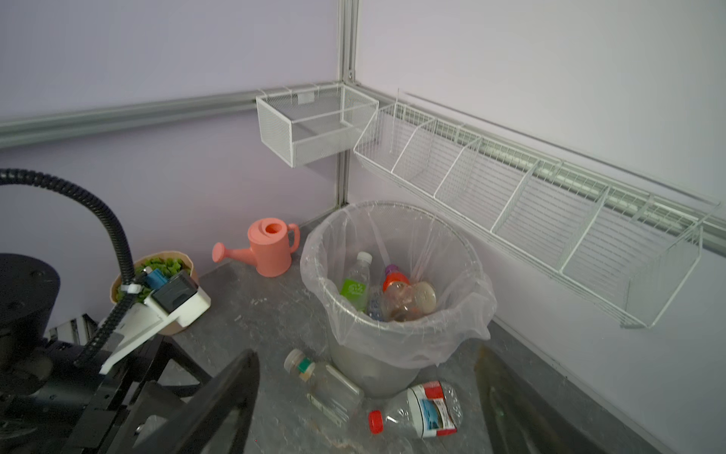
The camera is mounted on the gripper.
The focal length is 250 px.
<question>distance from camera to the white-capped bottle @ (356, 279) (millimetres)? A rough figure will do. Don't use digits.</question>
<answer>five hundred thirty-four millimetres</answer>
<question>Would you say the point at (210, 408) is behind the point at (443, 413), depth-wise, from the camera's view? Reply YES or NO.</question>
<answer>NO</answer>
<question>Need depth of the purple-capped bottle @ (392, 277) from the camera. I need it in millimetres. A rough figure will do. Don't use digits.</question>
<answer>five hundred twenty millimetres</answer>
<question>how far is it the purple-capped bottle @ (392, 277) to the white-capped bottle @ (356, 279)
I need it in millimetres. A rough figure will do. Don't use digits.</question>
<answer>seventy-six millimetres</answer>
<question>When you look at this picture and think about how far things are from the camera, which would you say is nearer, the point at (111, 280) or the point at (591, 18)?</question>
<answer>the point at (591, 18)</answer>
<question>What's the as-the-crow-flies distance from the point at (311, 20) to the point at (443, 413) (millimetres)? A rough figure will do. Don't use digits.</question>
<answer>eight hundred thirty-seven millimetres</answer>
